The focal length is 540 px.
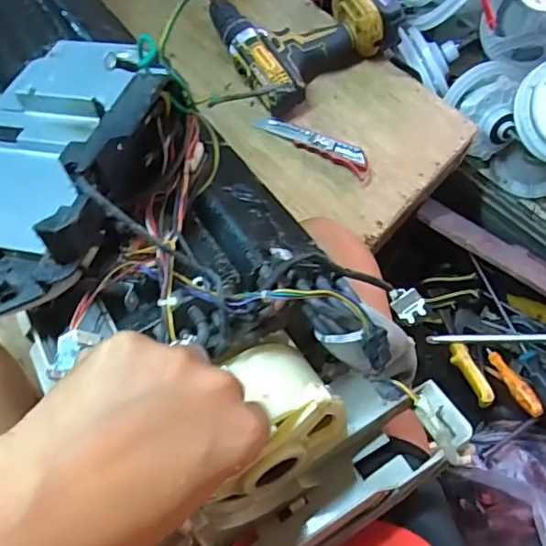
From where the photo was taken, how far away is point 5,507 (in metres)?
0.169

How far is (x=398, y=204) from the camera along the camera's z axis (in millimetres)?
691

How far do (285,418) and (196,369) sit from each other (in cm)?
9.8

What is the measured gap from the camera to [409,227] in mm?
868

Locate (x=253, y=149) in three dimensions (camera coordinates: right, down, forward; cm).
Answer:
(-2.6, -16.1, 71.0)

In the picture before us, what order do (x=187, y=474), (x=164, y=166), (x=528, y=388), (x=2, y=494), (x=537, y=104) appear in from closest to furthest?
(x=2, y=494)
(x=187, y=474)
(x=164, y=166)
(x=537, y=104)
(x=528, y=388)

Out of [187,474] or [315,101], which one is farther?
[315,101]

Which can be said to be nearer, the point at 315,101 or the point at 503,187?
the point at 315,101

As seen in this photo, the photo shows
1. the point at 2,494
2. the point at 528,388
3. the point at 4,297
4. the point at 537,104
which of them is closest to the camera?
the point at 2,494

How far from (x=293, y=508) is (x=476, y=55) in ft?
2.328

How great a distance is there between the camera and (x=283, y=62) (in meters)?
0.694

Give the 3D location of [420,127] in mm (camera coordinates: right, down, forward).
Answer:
(196, -193, 721)

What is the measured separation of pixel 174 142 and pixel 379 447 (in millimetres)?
252

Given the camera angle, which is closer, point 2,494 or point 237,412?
point 2,494

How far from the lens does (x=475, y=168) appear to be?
2.787 ft

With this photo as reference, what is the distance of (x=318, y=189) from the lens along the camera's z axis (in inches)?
27.31

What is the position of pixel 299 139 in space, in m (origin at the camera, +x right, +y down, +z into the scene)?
(0.034, -0.173, 0.707)

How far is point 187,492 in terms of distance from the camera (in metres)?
0.201

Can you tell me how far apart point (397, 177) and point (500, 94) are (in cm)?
20.9

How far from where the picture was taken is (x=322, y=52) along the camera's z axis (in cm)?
70.6

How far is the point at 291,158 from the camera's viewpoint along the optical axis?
0.712m

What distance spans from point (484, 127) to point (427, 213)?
14.9 cm

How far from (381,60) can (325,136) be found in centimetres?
14.2
